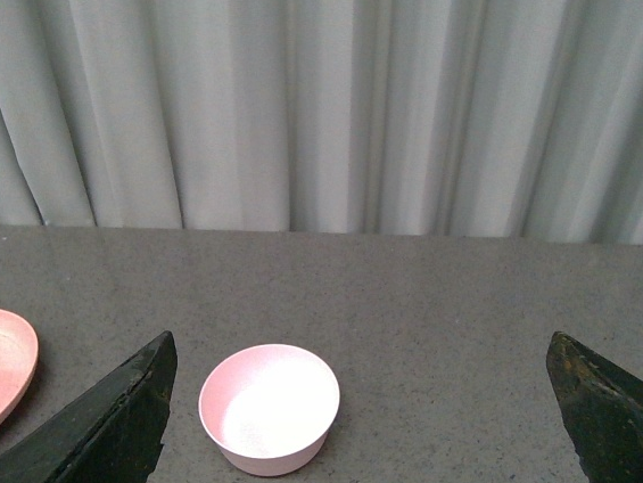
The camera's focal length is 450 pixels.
Q: What's the range from the camera to point (343, 223)?
A: 732 mm
Q: Please compare point (318, 21) and point (315, 203) and say which is nearer to the camera.
A: point (318, 21)
Q: Which object lies further away from the lens, point (128, 270) or point (402, 231)?
A: point (402, 231)
Q: Report the depth value at point (319, 189).
A: 713 mm
Q: What is the direct line distance between point (128, 270) and point (315, 203)?
A: 298 mm
Q: Check whether the distance from the camera to point (33, 183) exceeds 1000 mm.
A: no
